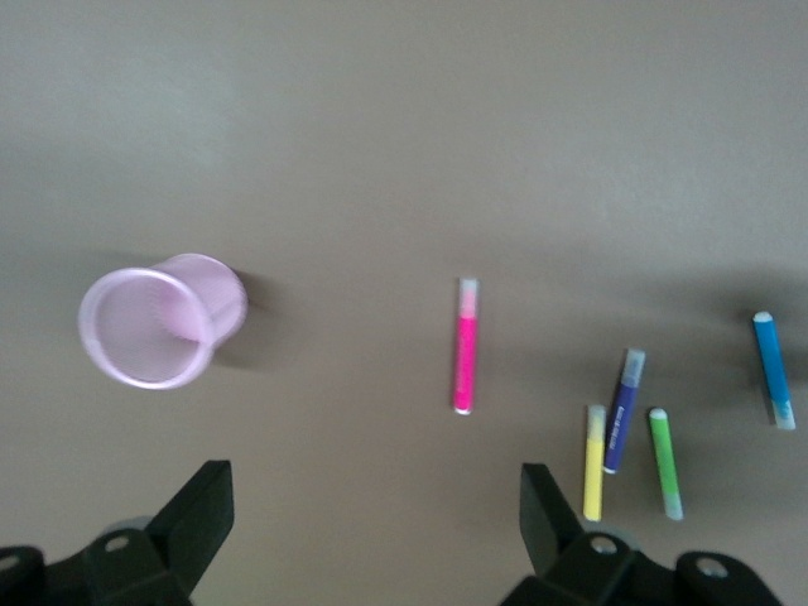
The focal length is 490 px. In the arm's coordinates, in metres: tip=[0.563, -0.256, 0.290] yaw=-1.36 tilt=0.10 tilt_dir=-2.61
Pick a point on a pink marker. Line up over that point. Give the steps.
Pink marker: pixel (467, 316)
Spot straight below the gripper: (386, 315)
Error right in the image ≈ 0.075 m
Error up in the image ≈ -0.002 m
Image right, in the arm's axes = (cos(yaw), sin(yaw)) = (cos(-1.36), sin(-1.36)) = (0.209, -0.978)
Image up, in the arm's axes = (-sin(yaw), cos(yaw)) = (0.978, 0.209)
Move = error right · image right + error up · image up = 0.075 · (0.209, -0.978) + (-0.002) · (0.978, 0.209) = (0.014, -0.074) m
Goal = tip + move = (0.563, -0.256) + (0.014, -0.074) = (0.577, -0.330) m
Length of the move = √(0.014² + (-0.074)²) = 0.075 m
Lined up to begin with (within 0.02 m)? 0.075 ≥ 0.02, so no
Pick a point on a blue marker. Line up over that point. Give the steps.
Blue marker: pixel (635, 356)
Spot straight below the gripper: (386, 315)
Error right in the image ≈ 0.239 m
Error up in the image ≈ -0.047 m
Image right, in the arm's axes = (cos(yaw), sin(yaw)) = (cos(-1.36), sin(-1.36)) = (0.209, -0.978)
Image up, in the arm's axes = (-sin(yaw), cos(yaw)) = (0.978, 0.209)
Move = error right · image right + error up · image up = 0.239 · (0.209, -0.978) + (-0.047) · (0.978, 0.209) = (0.004, -0.244) m
Goal = tip + move = (0.563, -0.256) + (0.004, -0.244) = (0.567, -0.500) m
Length of the move = √(0.004² + (-0.244)²) = 0.244 m
Lined up to begin with (within 0.02 m)? 0.244 ≥ 0.02, so no
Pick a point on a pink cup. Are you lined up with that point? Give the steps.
Pink cup: pixel (155, 322)
Spot straight below the gripper: (386, 315)
Error right in the image ≈ -0.203 m
Error up in the image ≈ 0.004 m
Image right, in the arm's axes = (cos(yaw), sin(yaw)) = (cos(-1.36), sin(-1.36)) = (0.209, -0.978)
Image up, in the arm's axes = (-sin(yaw), cos(yaw)) = (0.978, 0.209)
Move = error right · image right + error up · image up = -0.203 · (0.209, -0.978) + 0.004 · (0.978, 0.209) = (-0.039, 0.199) m
Goal = tip + move = (0.563, -0.256) + (-0.039, 0.199) = (0.524, -0.057) m
Length of the move = √((-0.039)² + 0.199²) = 0.203 m
Lined up (within 0.02 m)? 0.203 ≥ 0.02, so no
